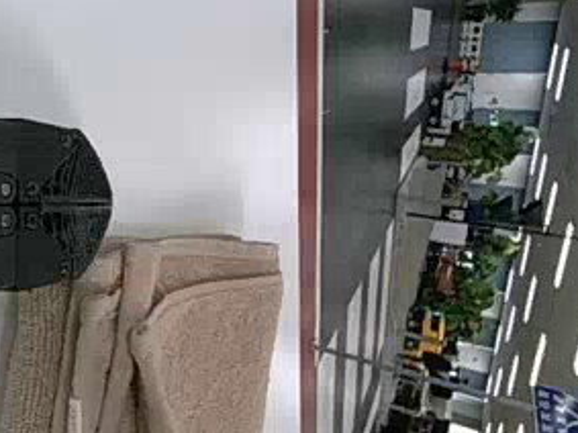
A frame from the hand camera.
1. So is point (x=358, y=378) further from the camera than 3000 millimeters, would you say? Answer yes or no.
Yes.
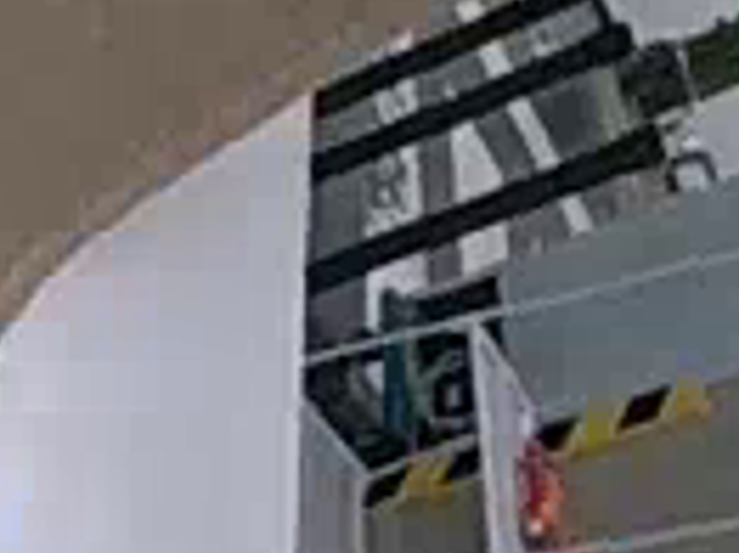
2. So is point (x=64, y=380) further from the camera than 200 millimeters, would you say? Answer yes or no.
Yes.
